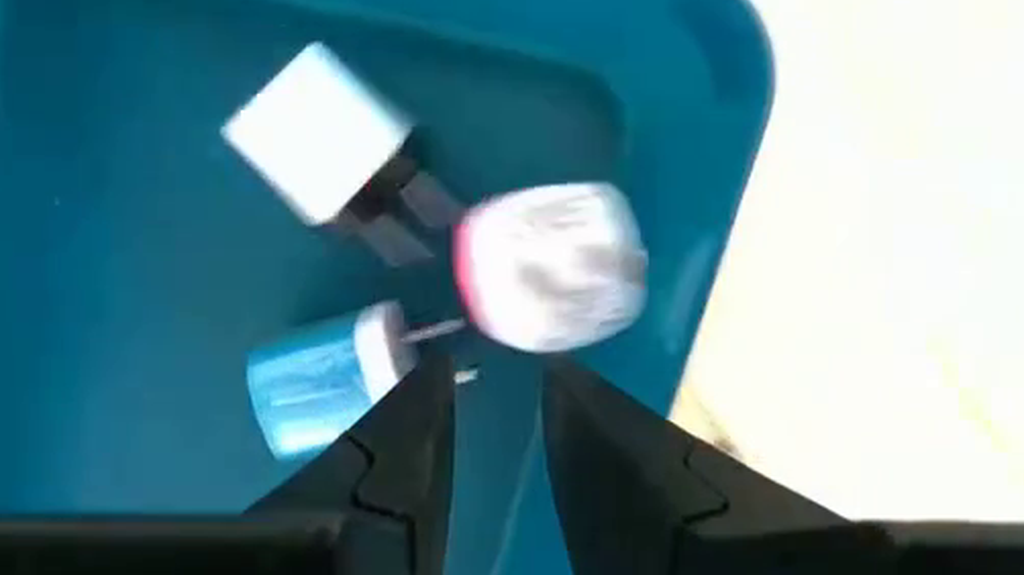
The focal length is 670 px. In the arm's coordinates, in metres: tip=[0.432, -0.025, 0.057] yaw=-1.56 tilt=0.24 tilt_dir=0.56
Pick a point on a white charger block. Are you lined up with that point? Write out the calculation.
White charger block: at (317, 131)
Spot straight below the gripper: (504, 344)
Offset right in the image ≈ -0.040 m
Offset up in the image ≈ 0.041 m
Image right, in the arm's axes = (cos(yaw), sin(yaw)) = (cos(-1.56), sin(-1.56)) = (0.011, -1.000)
Image up, in the arm's axes = (-sin(yaw), cos(yaw)) = (1.000, 0.011)
Move = offset right · image right + offset up · image up = -0.040 · (0.011, -1.000) + 0.041 · (1.000, 0.011) = (0.041, 0.040) m
Goal = tip + move = (0.432, -0.025) + (0.041, 0.040) = (0.473, 0.015) m
Length of the move = √(0.041² + 0.040²) = 0.057 m
Lined up (within 0.02 m)? 0.057 ≥ 0.02, so no
